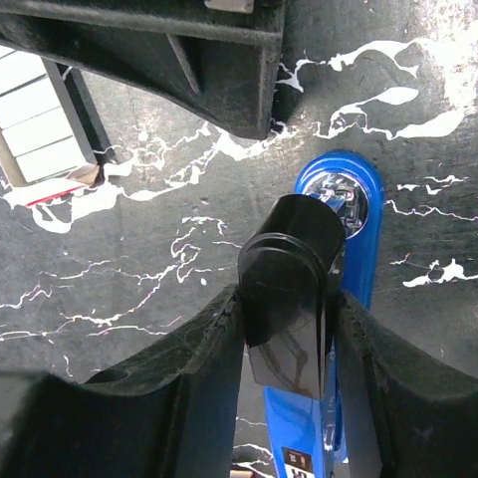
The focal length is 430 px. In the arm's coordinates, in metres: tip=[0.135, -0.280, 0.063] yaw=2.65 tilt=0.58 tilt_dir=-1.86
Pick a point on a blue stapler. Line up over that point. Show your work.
Blue stapler: at (362, 249)
Where the gripper would land: (289, 294)
Error right in the picture ~ 0.025 m
Error up in the picture ~ 0.006 m
Picture right, in the arm's axes = (cos(yaw), sin(yaw)) = (cos(2.65), sin(2.65)) = (-0.882, 0.472)
Picture up, in the arm's axes = (-sin(yaw), cos(yaw)) = (-0.472, -0.882)
Move = error right * picture right + error up * picture up = 0.025 * (-0.882, 0.472) + 0.006 * (-0.472, -0.882) = (-0.025, 0.007) m
Target = tip + move = (0.135, -0.280) + (-0.025, 0.007) = (0.110, -0.273) m
Distance to move = sqrt((-0.025)**2 + 0.007**2) = 0.026 m
Lined up before moving (within 0.02 m)? 0.026 >= 0.02, so no
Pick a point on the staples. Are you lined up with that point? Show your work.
Staples: at (22, 109)
Where the gripper would land: (289, 294)
Error right in the picture ~ -0.125 m
Error up in the picture ~ 0.062 m
Picture right, in the arm's axes = (cos(yaw), sin(yaw)) = (cos(2.65), sin(2.65)) = (-0.882, 0.472)
Picture up, in the arm's axes = (-sin(yaw), cos(yaw)) = (-0.472, -0.882)
Move = error right * picture right + error up * picture up = -0.125 * (-0.882, 0.472) + 0.062 * (-0.472, -0.882) = (0.081, -0.114) m
Target = tip + move = (0.135, -0.280) + (0.081, -0.114) = (0.216, -0.394) m
Distance to move = sqrt(0.081**2 + (-0.114)**2) = 0.140 m
Lined up (within 0.02 m)? 0.140 >= 0.02, so no
